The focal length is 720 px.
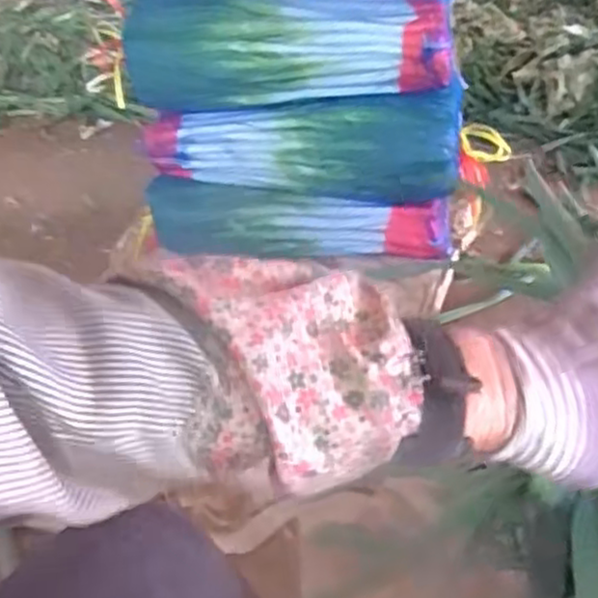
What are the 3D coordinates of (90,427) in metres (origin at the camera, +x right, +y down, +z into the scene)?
(-0.074, 0.046, 0.261)

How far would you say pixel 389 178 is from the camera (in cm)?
143.5

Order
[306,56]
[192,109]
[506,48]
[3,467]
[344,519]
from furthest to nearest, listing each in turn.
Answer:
[506,48] → [192,109] → [306,56] → [344,519] → [3,467]

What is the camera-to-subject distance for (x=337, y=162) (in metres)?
1.428

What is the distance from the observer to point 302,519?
0.966 metres

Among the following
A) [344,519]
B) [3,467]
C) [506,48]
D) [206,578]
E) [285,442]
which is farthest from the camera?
[506,48]

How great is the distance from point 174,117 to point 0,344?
4.592 feet

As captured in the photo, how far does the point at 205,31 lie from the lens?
1393mm

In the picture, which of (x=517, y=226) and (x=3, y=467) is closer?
(x=3, y=467)

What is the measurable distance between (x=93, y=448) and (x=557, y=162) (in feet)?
6.180

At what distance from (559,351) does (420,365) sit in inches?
3.31

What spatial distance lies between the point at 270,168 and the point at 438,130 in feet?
1.158

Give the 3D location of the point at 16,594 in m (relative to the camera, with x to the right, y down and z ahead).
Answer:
(-0.135, 0.141, 0.355)

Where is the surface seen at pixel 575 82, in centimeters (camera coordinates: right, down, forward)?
(89.9, -70.5, 228.0)

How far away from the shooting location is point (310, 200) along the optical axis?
4.938 feet

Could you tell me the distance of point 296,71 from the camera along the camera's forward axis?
4.542ft

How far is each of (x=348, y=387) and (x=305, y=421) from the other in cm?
2.4

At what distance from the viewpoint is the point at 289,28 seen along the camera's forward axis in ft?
4.473

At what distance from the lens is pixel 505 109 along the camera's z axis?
225.3 cm

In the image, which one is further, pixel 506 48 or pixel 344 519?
pixel 506 48

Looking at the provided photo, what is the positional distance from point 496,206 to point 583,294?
133.6 centimetres

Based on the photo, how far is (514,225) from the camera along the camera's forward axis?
5.296 ft

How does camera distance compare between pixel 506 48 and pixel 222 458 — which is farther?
pixel 506 48
